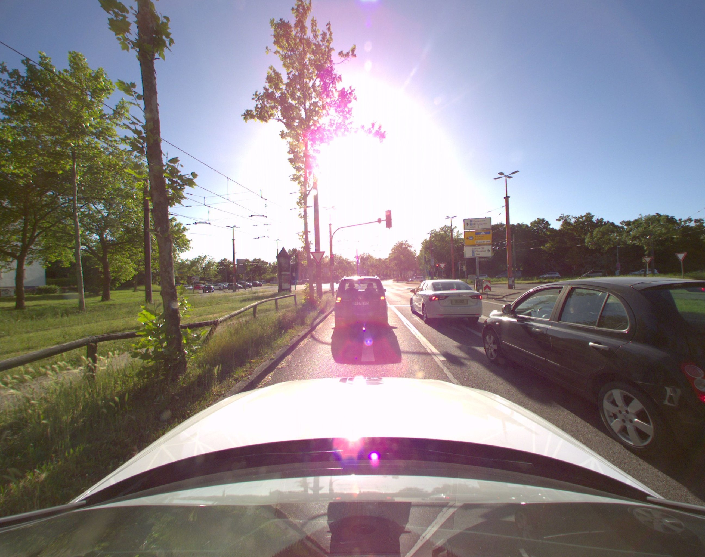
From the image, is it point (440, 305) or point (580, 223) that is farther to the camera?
point (580, 223)

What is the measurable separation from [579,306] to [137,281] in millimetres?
70849

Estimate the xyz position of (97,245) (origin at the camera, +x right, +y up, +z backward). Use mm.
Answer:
(-26863, 3227, -27227)

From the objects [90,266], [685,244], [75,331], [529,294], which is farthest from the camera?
[685,244]

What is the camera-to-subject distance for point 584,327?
2.86 m

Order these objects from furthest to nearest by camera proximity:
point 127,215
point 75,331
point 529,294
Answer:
point 127,215, point 75,331, point 529,294

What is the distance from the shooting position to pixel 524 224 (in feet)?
208

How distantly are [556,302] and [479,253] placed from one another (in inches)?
803

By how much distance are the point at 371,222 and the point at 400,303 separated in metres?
5.74

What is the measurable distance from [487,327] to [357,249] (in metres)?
75.0

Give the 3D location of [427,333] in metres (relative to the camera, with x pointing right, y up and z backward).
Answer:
(1.89, -1.49, -7.07)

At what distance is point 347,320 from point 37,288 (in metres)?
56.4

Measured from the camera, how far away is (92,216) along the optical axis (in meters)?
23.6

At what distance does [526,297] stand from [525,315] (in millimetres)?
365

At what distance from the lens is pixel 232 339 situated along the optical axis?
205 inches

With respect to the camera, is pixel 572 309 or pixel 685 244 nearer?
pixel 572 309

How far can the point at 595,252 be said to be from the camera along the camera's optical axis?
59.8 meters

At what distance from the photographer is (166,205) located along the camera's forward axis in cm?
369

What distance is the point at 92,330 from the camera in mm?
7839

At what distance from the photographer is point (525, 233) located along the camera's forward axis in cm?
5979

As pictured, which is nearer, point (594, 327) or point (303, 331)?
point (594, 327)

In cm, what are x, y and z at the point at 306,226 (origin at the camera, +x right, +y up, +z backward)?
(-242, 238, -1249)

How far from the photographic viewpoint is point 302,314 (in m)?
9.99
